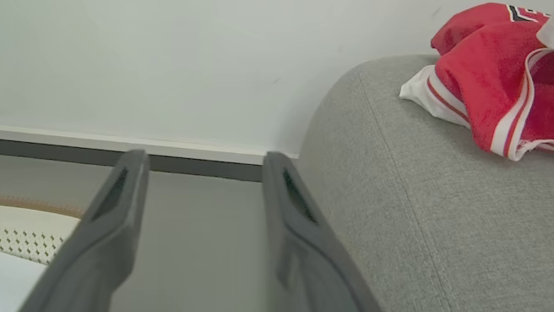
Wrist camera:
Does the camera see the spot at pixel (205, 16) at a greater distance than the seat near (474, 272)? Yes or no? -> Yes
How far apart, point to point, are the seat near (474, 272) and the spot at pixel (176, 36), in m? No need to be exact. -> 0.52 m
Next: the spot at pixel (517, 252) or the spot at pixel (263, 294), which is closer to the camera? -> The spot at pixel (517, 252)
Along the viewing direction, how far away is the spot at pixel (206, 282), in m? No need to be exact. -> 0.62 m
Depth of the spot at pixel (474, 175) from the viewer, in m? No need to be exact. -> 0.33 m
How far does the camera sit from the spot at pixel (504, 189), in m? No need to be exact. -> 0.31 m
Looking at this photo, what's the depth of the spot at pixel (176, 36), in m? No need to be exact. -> 0.63 m
